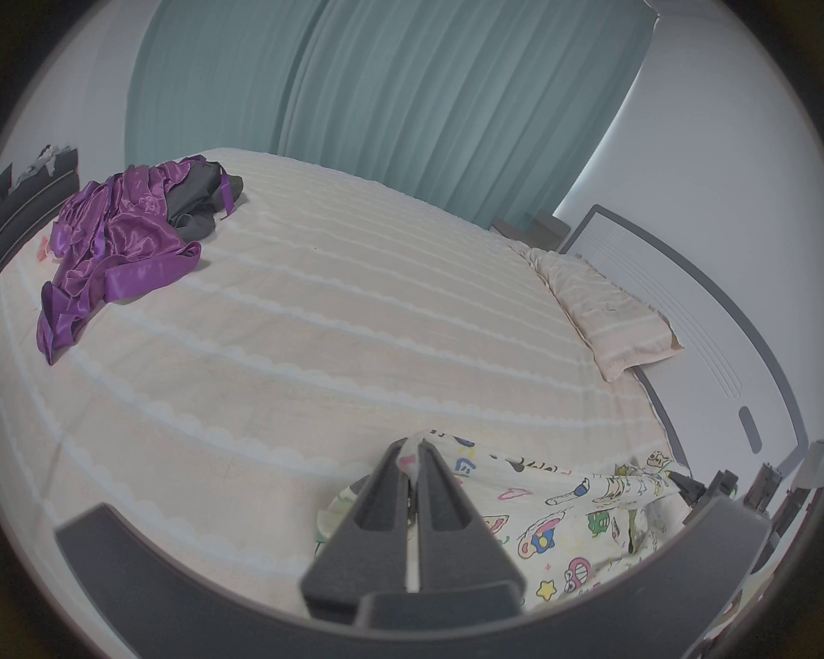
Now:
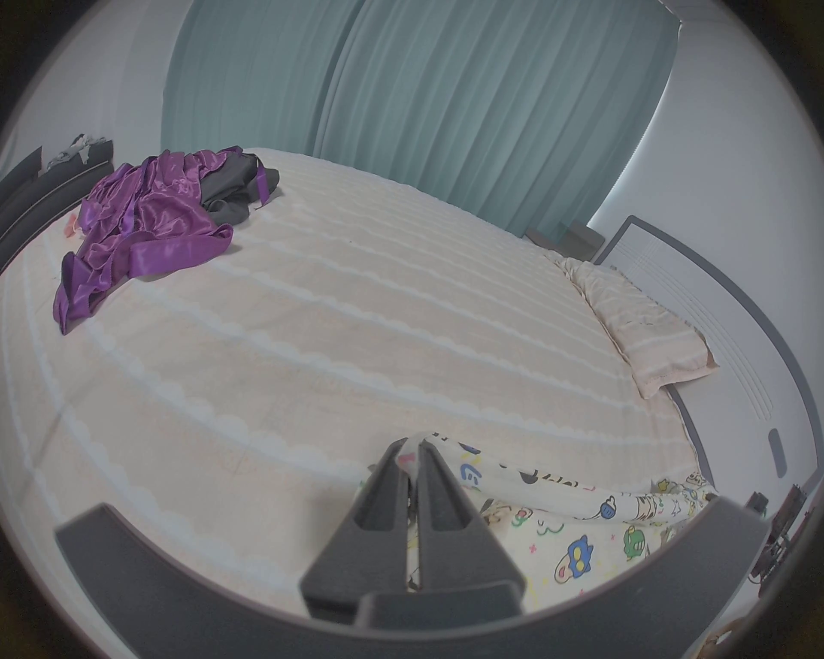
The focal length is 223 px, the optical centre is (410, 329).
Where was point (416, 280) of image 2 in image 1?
[379, 283]
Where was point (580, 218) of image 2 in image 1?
[546, 207]
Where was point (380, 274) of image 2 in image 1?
[344, 281]
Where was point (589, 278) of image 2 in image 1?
[553, 268]
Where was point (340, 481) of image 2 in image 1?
[316, 476]
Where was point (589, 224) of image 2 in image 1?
[554, 213]
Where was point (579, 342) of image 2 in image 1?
[540, 331]
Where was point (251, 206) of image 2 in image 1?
[217, 216]
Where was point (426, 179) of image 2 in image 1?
[392, 175]
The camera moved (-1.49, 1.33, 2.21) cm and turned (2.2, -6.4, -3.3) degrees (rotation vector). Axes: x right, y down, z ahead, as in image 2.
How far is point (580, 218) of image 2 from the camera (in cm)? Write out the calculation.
In image 1: (546, 207)
Lens distortion: too large to triangulate
Estimated depth ≈ 117.8 cm
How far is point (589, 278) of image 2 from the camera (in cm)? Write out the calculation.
In image 1: (553, 268)
Lens distortion: too large to triangulate
Estimated depth ≈ 68.2 cm
